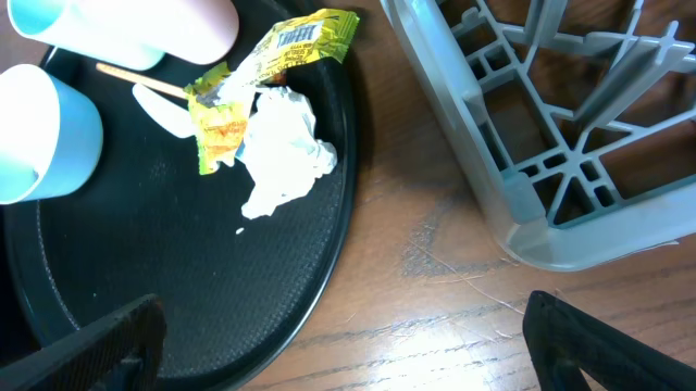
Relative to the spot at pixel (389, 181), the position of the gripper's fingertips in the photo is lower.
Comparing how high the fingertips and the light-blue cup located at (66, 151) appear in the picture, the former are lower.
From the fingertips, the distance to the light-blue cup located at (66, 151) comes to 294 mm.
